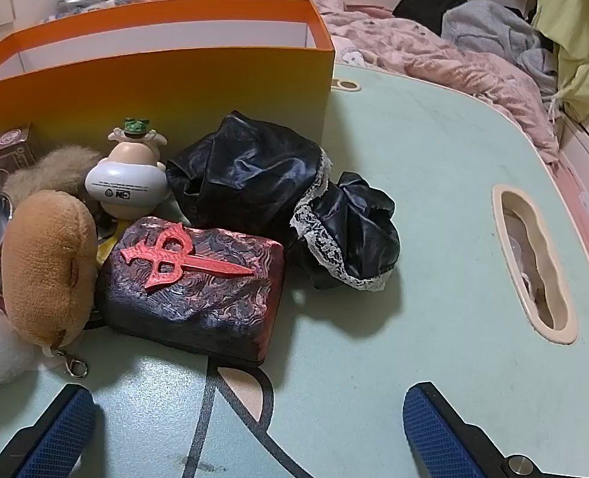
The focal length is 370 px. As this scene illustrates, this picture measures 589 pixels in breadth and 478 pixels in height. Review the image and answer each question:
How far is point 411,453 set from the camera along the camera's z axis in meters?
0.107

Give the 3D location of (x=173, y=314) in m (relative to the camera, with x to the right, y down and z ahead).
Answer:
(-0.039, 0.024, 0.113)

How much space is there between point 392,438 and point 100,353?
0.110 m

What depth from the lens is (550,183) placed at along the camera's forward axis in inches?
9.54

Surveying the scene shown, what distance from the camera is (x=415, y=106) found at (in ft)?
0.933

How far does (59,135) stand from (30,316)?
0.124 m

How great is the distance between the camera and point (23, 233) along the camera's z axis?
9.4cm

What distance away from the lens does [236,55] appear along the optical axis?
16.1 cm

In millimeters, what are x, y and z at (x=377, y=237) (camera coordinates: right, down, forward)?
(31, -1, 137)

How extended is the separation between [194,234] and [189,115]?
0.085 m

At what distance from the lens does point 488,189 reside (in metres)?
0.221

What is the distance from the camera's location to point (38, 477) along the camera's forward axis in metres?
0.059

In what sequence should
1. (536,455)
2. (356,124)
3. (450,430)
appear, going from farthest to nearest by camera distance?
(356,124), (536,455), (450,430)

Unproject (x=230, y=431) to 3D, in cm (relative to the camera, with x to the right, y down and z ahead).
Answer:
(-2.0, 6.2, 10.6)

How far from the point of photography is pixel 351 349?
13.4 cm

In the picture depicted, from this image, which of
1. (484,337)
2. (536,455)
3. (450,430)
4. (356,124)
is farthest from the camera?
(356,124)

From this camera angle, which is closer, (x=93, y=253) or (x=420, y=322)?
(x=93, y=253)

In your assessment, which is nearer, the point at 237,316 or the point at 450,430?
the point at 450,430

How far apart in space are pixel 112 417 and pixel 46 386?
31mm

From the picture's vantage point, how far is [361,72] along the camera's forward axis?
1.021ft

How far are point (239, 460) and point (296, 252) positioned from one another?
0.255 feet

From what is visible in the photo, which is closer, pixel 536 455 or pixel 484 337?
pixel 536 455

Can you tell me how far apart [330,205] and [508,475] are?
0.108 metres
